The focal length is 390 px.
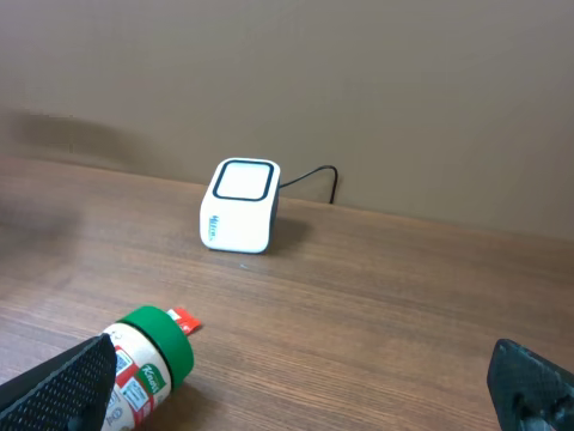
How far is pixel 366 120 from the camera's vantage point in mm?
575

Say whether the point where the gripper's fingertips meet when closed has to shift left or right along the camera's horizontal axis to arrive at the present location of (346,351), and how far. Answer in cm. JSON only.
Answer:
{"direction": "right", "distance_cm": 5.0}

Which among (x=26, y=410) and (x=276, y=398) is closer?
(x=26, y=410)

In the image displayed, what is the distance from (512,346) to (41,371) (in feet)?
0.319

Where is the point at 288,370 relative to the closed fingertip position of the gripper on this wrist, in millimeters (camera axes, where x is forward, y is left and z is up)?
(235, 2, -97)

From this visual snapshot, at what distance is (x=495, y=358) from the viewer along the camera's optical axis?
3.56 inches

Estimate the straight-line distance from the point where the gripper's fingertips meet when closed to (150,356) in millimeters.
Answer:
190

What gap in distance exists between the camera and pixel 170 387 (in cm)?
26.4

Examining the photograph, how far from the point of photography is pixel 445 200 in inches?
23.13

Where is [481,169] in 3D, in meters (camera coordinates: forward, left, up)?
(0.553, -0.284, 0.067)

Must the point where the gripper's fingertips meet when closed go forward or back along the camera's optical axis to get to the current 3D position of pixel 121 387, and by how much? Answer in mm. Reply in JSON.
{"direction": "forward", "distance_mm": 139}

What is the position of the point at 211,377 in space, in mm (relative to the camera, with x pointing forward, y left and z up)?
(321, 62, -133)

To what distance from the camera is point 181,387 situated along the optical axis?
0.312 m

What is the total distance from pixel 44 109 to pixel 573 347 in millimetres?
886

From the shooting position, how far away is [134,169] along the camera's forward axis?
73.8 cm

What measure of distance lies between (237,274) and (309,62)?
0.326m

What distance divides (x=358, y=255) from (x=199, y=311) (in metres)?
0.215

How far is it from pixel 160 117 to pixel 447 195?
0.493 metres

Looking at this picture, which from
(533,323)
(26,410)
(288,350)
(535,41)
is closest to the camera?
(26,410)

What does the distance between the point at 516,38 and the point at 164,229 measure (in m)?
0.529

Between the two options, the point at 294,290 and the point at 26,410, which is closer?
the point at 26,410

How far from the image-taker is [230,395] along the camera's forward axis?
30.5 cm

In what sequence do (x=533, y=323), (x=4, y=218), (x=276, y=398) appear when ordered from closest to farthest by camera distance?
(x=276, y=398), (x=533, y=323), (x=4, y=218)

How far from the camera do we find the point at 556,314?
402mm

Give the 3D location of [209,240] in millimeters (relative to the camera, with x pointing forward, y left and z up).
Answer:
(498, 97, -31)

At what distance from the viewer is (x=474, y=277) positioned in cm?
46.2

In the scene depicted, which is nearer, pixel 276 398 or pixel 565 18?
pixel 276 398
